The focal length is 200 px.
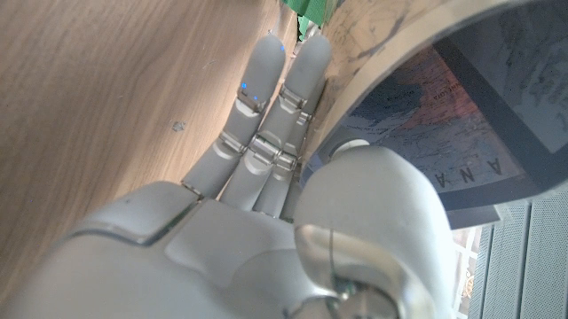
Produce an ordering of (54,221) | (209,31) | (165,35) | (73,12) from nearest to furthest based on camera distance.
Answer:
(73,12) < (54,221) < (165,35) < (209,31)

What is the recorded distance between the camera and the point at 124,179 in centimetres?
21.9

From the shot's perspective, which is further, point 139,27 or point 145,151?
point 145,151

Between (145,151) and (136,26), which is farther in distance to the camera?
(145,151)

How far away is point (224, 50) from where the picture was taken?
33.8 cm

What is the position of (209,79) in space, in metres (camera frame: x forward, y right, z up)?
(0.317, -0.126, 0.129)

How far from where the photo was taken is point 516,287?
1125mm

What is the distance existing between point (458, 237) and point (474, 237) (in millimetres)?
57

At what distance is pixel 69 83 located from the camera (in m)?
0.148

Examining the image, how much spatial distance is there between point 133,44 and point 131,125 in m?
0.072

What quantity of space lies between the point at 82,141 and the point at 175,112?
111mm

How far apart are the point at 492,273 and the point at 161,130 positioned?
1.813 metres

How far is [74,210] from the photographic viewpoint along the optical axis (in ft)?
0.581

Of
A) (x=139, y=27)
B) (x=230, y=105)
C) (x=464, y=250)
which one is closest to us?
(x=139, y=27)

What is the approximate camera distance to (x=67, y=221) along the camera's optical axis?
17.5cm

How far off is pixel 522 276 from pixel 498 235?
21.3cm

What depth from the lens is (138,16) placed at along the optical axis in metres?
0.183

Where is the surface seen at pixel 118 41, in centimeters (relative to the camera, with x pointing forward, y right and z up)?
(17.2, -14.7, 10.1)

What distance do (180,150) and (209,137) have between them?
8.0cm

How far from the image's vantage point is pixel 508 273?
3.876 ft

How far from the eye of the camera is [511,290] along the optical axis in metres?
1.146

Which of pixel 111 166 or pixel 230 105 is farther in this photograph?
pixel 230 105

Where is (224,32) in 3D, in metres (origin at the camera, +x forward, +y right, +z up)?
(0.322, -0.102, 0.203)
